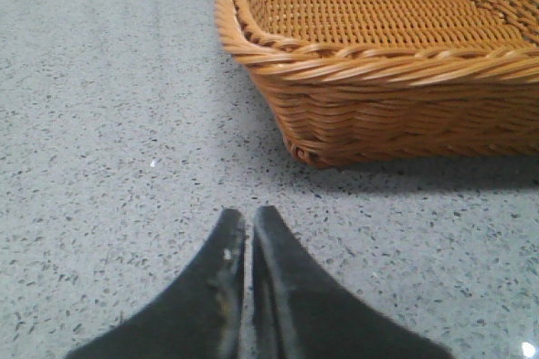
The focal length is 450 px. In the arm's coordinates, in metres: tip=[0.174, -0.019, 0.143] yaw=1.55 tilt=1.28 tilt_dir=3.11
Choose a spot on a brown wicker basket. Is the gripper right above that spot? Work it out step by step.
Brown wicker basket: pixel (384, 68)
Going straight down, the gripper lands at: (238, 342)
Gap right in the image ≈ 0.044 m
Gap up in the image ≈ 0.057 m
Image right, in the arm's axes = (cos(yaw), sin(yaw)) = (cos(1.55), sin(1.55)) = (0.021, 1.000)
Image up, in the arm's axes = (-sin(yaw), cos(yaw)) = (-1.000, 0.021)
Move = gap right * image right + gap up * image up = 0.044 * (0.021, 1.000) + 0.057 * (-1.000, 0.021) = (-0.056, 0.045) m
New position = tip + move = (0.174, -0.019) + (-0.056, 0.045) = (0.118, 0.026) m
Length of the move = sqrt((-0.056)^2 + 0.045^2) = 0.072 m
Lined up (within 0.02 m)? 0.072 >= 0.02, so no
